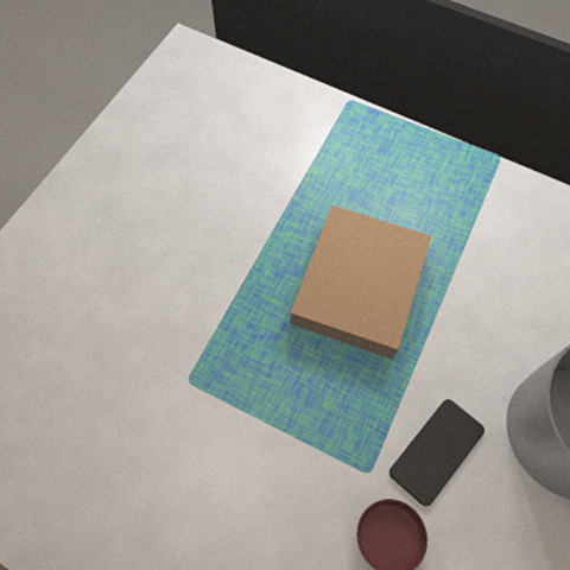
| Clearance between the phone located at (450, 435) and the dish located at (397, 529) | 2 cm |
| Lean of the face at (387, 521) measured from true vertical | 90 deg |
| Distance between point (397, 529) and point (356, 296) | 34 cm |
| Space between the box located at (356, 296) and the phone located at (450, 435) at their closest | 10 cm |
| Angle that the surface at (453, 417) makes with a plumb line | 90 deg |
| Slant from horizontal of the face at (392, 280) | 0 deg |
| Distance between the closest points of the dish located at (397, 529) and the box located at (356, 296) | 21 cm |
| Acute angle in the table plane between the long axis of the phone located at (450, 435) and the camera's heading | 40 deg |
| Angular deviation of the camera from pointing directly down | 24 deg |
